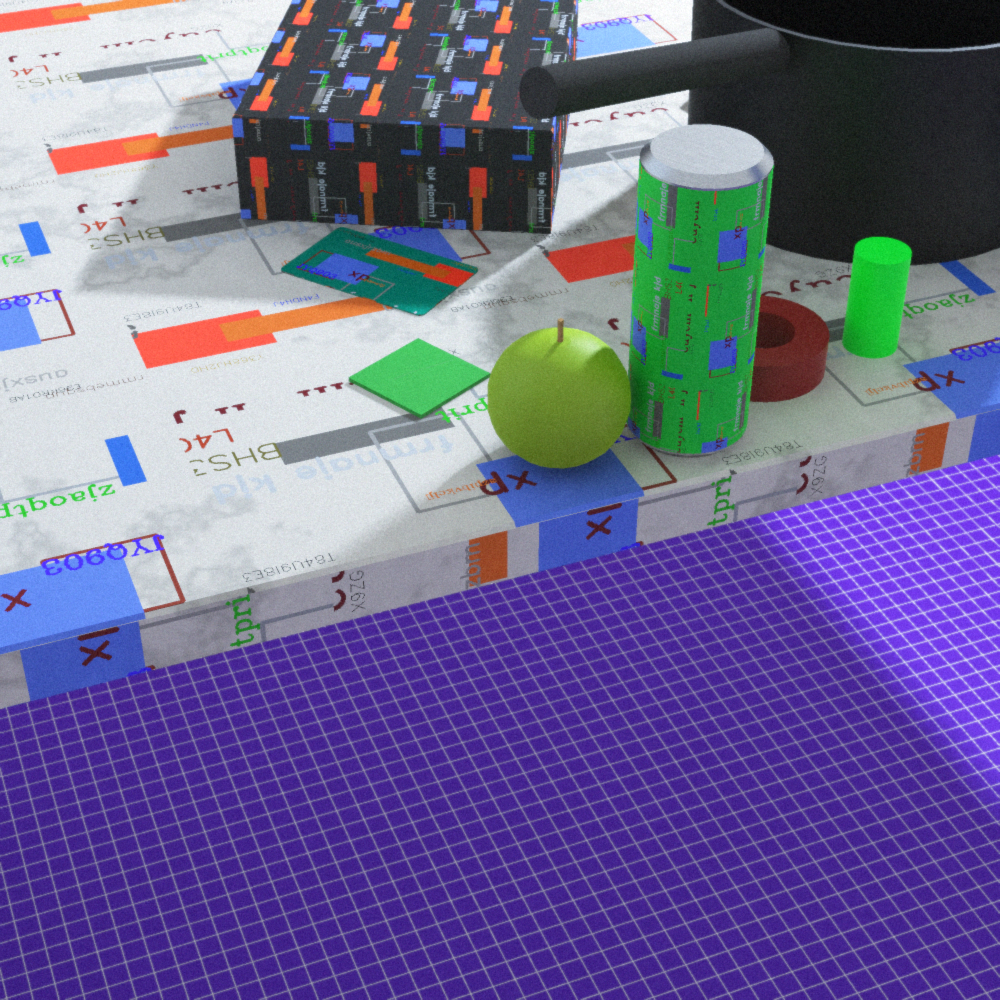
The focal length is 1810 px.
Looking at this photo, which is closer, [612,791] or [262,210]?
[262,210]

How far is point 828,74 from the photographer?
859 mm

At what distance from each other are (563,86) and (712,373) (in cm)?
13.4

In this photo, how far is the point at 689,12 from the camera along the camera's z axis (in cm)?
118.1

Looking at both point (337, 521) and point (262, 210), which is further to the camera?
point (262, 210)

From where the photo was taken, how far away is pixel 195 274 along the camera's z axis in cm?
90.4

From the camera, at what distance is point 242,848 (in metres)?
1.621

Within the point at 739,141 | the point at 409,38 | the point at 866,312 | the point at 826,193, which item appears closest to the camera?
the point at 739,141

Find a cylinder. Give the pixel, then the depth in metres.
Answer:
[876,297], 0.823 metres

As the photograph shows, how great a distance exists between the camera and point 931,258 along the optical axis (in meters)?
0.912

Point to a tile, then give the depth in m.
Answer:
(419, 377), 0.825 m

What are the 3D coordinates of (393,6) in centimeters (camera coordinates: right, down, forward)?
(-6.1, -28.2, 103.4)

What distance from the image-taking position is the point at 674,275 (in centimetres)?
72.3

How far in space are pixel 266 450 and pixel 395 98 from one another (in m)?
0.245

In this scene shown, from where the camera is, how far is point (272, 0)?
1.196 meters

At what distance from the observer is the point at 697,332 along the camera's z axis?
0.736 metres

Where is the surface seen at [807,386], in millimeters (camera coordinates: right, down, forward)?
(139, -51, 816)

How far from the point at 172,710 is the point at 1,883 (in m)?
0.250

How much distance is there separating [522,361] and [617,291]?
0.162 meters
